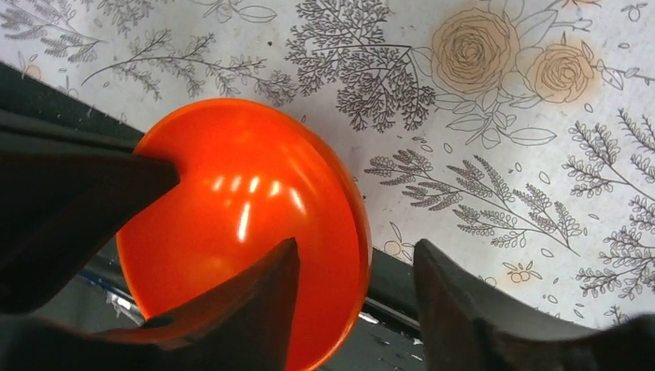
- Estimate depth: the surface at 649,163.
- approximately 17.3 cm
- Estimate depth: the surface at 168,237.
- approximately 18.8 cm
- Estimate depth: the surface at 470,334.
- approximately 7.0 cm
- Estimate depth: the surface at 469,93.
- approximately 19.1 cm
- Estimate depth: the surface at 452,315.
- approximately 8.3 cm
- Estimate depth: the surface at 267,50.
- approximately 21.5 cm
